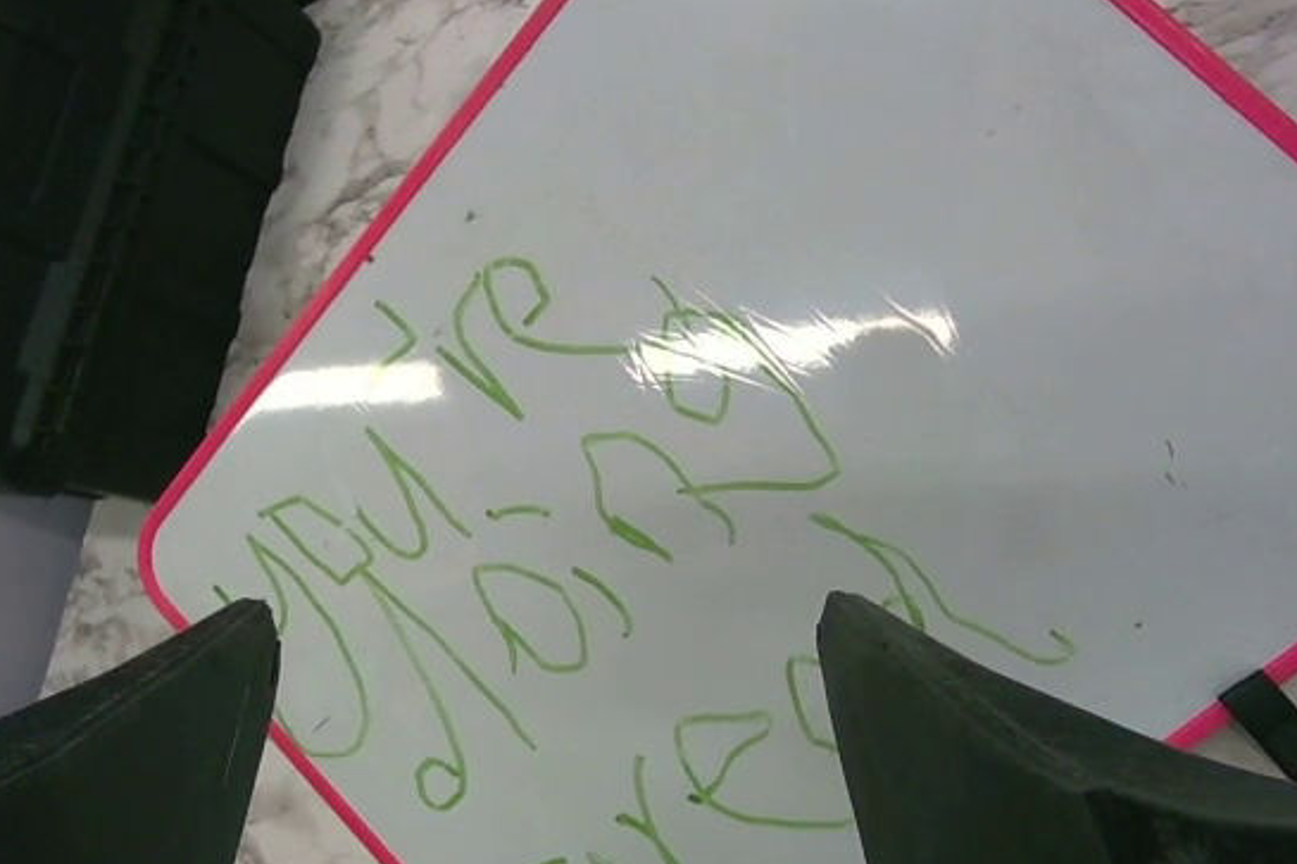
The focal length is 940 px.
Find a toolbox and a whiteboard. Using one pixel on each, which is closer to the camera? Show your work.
Toolbox: at (58, 205), depth ≈ 56.7 cm
Whiteboard: at (938, 182), depth ≈ 25.3 cm
Comparison: 25.3 < 56.7
Closer to the camera: whiteboard
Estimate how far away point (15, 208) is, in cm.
55.0
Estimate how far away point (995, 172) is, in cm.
24.8
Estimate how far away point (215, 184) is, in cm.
65.1
